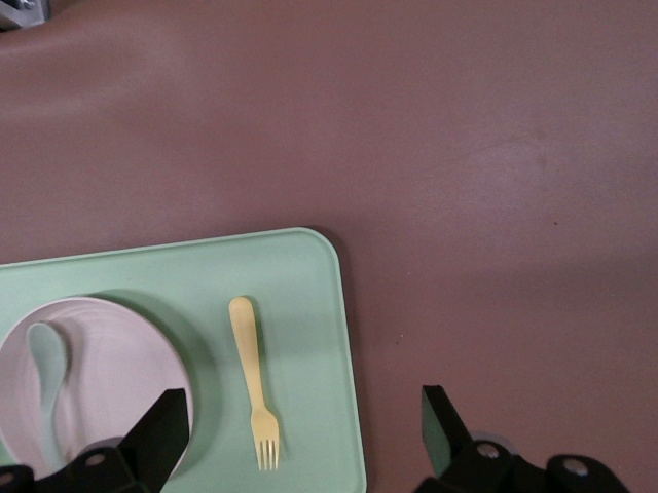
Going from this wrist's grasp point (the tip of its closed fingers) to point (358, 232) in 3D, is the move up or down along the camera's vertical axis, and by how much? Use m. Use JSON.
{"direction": "up", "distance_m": 0.073}

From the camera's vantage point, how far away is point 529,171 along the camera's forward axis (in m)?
0.316

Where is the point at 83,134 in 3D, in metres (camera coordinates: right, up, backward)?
(-0.224, 0.104, -0.357)

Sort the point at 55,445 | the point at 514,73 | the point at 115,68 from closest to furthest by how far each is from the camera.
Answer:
the point at 514,73
the point at 115,68
the point at 55,445

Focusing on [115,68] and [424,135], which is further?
[115,68]

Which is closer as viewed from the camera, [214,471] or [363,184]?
[363,184]

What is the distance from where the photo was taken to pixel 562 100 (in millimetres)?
308

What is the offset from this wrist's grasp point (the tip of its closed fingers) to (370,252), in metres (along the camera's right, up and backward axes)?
(0.044, 0.056, -0.174)

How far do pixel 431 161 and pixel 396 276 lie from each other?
0.326ft

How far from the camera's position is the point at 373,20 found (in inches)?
12.50

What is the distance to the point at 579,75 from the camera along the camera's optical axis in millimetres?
304

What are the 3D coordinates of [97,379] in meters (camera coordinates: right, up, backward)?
(-0.223, -0.125, -0.375)

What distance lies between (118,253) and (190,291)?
7.6cm

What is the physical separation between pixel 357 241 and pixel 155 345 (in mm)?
209

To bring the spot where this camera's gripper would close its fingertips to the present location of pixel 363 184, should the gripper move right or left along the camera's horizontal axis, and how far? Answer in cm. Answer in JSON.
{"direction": "right", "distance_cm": 3.7}

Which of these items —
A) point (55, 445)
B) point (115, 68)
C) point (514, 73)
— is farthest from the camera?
point (55, 445)

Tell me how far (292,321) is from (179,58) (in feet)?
0.815

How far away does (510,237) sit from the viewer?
323mm

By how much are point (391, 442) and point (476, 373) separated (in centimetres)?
9.8

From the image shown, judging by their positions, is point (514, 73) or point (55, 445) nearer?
point (514, 73)

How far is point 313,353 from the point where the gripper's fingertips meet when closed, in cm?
19.0

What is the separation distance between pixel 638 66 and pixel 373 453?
38.2 cm

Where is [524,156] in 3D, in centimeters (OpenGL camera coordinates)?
(15.4, 7.3, -31.5)

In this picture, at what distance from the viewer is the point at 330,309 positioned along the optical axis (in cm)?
34.5

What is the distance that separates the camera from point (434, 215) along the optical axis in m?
0.329

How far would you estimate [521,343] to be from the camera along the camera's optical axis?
0.331 m

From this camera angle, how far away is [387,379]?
0.348m
